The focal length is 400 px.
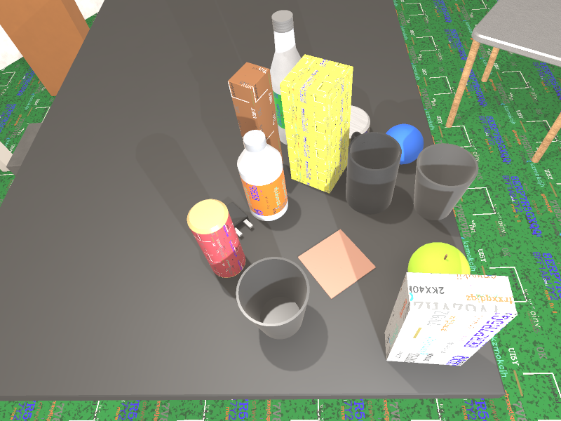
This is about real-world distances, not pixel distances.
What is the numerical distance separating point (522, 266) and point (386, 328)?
115.0 centimetres

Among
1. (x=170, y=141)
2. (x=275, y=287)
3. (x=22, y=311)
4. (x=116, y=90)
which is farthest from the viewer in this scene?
(x=116, y=90)

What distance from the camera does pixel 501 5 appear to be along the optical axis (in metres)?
1.52

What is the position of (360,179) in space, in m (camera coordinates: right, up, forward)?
(0.115, 0.044, 0.568)

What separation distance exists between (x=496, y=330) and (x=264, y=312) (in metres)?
0.29

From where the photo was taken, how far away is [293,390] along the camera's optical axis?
19.44 inches

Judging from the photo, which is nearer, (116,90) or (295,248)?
(295,248)

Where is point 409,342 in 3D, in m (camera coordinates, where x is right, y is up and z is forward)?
(0.141, -0.145, 0.433)

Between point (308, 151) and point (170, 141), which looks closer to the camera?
point (308, 151)

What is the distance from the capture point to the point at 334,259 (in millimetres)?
587

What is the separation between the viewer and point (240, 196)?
2.219 ft

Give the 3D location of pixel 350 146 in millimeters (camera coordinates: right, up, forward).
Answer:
(102, 93, 572)

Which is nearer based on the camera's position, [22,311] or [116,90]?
[22,311]

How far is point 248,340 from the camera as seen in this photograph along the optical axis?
53.5cm

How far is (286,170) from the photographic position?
27.52 inches

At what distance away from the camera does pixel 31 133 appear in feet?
5.54

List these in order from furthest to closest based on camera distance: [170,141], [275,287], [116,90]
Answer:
1. [116,90]
2. [170,141]
3. [275,287]

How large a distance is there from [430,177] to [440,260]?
16.8 centimetres

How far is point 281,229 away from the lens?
630 mm

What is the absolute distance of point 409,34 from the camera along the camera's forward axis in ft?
7.37

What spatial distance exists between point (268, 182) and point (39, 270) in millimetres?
399

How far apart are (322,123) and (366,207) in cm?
15.7

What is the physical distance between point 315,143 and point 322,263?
0.580 ft
